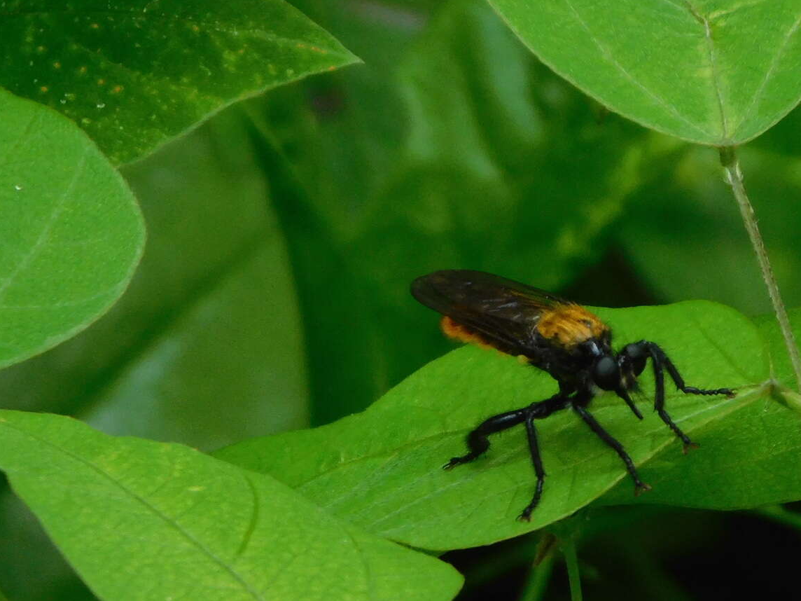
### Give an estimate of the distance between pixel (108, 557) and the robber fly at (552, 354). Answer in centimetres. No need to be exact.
around 6 cm

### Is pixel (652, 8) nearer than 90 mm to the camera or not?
nope

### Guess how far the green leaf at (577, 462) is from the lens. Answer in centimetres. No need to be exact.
around 16 cm

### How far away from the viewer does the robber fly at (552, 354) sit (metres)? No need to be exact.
around 0.18 m

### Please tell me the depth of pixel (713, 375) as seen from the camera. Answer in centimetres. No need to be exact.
around 15 cm

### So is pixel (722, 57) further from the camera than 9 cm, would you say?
yep

